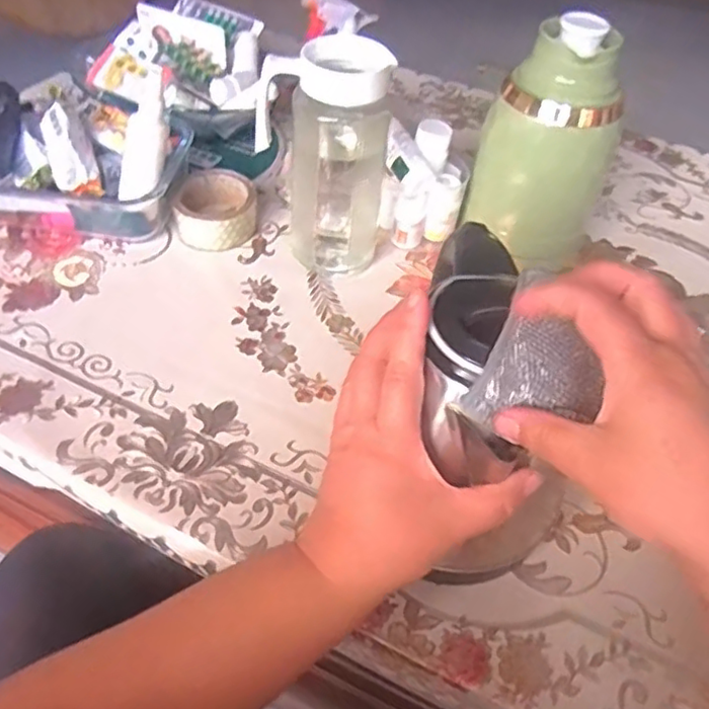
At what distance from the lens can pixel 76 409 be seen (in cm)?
51.3

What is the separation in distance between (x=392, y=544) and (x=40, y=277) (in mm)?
461

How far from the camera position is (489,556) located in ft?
1.40

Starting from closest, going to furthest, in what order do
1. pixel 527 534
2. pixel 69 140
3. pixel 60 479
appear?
pixel 527 534, pixel 60 479, pixel 69 140

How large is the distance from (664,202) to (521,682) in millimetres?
614

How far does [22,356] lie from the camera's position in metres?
0.55

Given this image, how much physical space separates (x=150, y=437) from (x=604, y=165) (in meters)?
0.47

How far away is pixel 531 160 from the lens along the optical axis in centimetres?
61.1

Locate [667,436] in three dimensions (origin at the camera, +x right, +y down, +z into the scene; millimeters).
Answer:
(127, 33, 259)

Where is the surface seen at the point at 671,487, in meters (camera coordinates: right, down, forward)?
(0.127, 0.053, 0.257)

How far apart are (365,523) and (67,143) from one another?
19.04 inches

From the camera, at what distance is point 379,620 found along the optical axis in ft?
1.38

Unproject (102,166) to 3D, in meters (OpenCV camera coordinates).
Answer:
(-0.247, -0.185, 0.629)

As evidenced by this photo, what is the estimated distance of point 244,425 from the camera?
20.31 inches

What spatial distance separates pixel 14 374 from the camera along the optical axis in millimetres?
529

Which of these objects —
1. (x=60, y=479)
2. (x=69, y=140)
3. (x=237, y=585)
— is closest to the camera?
(x=237, y=585)

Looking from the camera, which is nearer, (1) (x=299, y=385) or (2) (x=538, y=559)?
(2) (x=538, y=559)

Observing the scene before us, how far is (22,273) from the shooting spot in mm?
614

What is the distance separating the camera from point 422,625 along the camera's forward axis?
16.57 inches

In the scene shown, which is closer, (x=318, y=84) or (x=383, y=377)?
(x=383, y=377)

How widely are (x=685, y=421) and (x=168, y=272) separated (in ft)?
1.64

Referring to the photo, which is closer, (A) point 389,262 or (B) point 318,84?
(B) point 318,84

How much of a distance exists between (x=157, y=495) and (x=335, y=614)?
0.20 metres
